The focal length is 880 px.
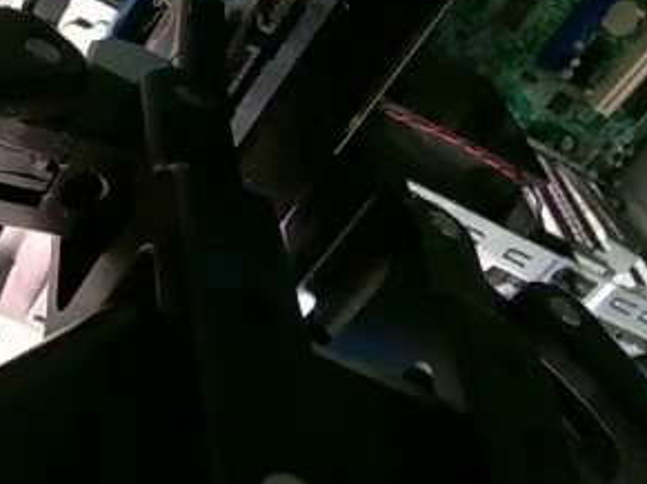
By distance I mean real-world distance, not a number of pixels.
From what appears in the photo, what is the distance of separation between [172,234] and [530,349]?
0.142 feet

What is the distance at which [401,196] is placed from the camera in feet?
0.43

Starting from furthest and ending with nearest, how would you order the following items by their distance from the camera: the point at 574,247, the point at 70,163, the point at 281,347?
the point at 574,247 > the point at 70,163 > the point at 281,347

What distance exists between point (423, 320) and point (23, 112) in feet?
0.18

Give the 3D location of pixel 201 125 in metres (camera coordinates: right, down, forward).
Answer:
(-0.015, -0.015, 0.110)

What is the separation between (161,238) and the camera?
9.2 centimetres

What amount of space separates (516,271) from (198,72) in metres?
0.26

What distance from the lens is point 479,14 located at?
18.28 inches

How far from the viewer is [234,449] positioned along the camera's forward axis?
0.233 ft

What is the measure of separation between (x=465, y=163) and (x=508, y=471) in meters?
0.27

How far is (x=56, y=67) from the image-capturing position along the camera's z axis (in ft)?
0.34

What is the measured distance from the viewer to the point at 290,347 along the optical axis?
0.276 ft

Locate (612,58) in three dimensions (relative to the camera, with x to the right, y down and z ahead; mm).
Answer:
(153, -99, 485)

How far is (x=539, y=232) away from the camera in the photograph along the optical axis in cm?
37.1

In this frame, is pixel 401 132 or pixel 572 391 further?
pixel 401 132

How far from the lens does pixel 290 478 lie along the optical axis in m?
0.07

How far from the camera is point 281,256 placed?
0.309 ft

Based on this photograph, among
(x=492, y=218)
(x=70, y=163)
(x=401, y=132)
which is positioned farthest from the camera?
(x=492, y=218)

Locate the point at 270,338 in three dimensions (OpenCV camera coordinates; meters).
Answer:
(-0.005, 0.009, 0.083)

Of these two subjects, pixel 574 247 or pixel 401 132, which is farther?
pixel 574 247

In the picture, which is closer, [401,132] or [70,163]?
[70,163]
